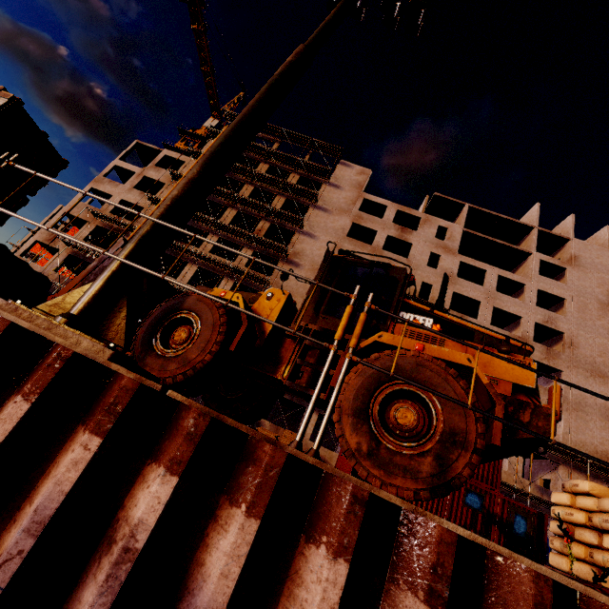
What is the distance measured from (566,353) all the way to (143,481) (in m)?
36.5

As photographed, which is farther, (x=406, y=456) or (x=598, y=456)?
(x=598, y=456)

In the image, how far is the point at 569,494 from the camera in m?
4.47

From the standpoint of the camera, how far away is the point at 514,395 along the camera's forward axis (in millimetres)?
4711

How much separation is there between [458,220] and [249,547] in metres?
41.3

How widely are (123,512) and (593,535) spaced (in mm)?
5552

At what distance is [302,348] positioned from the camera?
520cm

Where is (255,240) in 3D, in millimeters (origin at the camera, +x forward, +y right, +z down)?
(30609, -4926, -6457)

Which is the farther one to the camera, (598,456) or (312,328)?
(598,456)

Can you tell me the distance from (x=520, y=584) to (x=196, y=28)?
63768 mm

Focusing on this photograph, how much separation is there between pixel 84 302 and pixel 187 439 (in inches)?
76.9

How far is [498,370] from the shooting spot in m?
4.76

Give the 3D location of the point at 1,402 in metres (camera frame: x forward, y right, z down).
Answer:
(1.93, -1.92, 0.62)

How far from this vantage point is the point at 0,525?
1.66 m

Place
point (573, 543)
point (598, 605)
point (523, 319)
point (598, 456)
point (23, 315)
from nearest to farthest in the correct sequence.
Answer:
point (598, 605) < point (23, 315) < point (573, 543) < point (598, 456) < point (523, 319)

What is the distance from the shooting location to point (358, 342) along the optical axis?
8.17 feet

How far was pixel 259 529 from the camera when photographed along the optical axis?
1605mm

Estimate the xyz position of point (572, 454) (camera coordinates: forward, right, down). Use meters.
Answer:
(22.81, 20.07, 11.23)

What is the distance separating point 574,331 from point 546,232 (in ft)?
40.5

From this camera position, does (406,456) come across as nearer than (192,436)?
No

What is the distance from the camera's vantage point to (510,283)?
3250 centimetres

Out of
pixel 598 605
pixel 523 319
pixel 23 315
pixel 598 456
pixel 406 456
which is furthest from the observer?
pixel 523 319

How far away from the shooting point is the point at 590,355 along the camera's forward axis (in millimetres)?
28078
